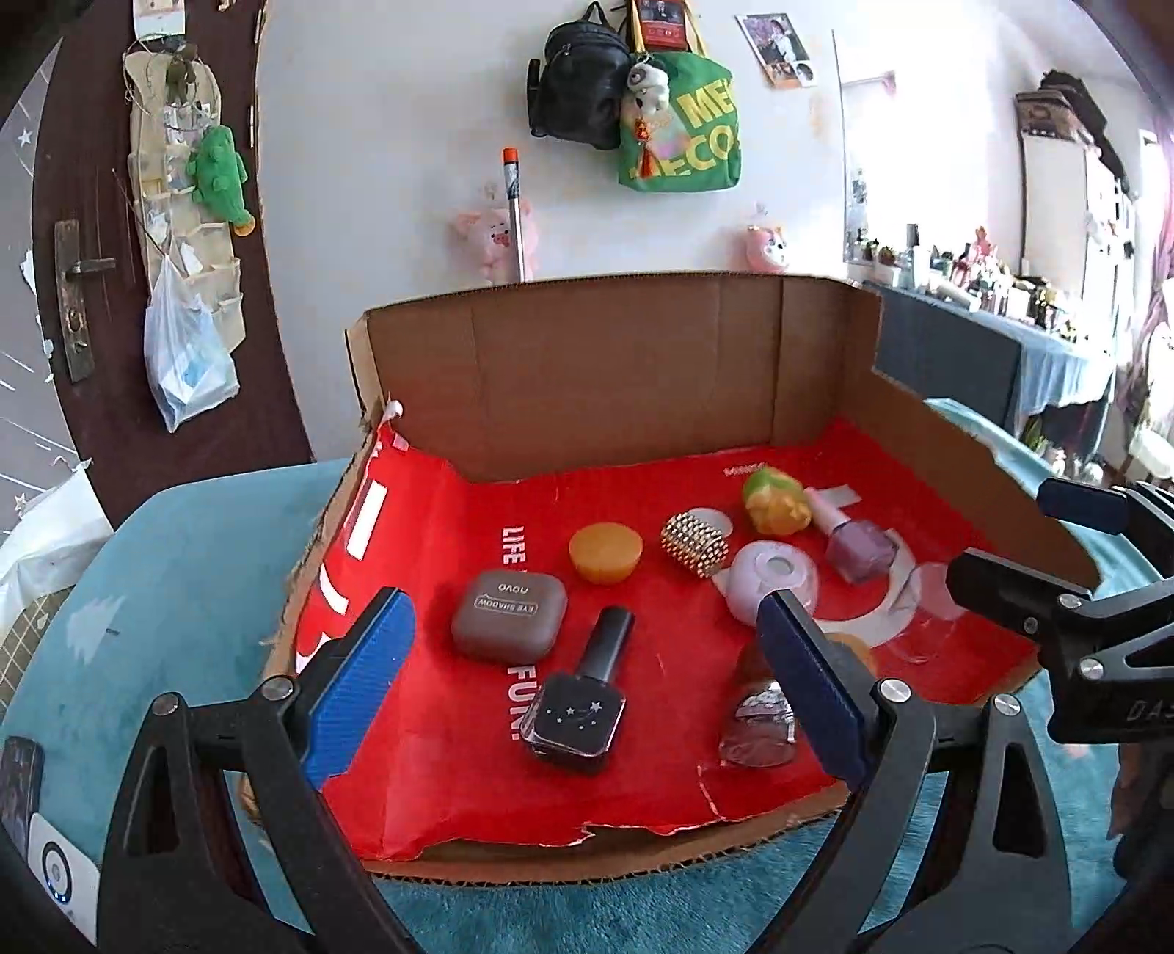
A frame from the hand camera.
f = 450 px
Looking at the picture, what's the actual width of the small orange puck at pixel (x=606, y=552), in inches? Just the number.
1.5
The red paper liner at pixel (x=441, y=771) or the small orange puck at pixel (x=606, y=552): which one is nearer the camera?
red paper liner
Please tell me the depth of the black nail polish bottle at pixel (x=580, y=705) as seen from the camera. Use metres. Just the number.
0.151
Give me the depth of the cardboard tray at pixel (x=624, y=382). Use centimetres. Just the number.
29.9
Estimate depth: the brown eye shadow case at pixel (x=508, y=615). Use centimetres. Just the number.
19.2
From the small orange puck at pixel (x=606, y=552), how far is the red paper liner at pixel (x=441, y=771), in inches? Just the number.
5.2
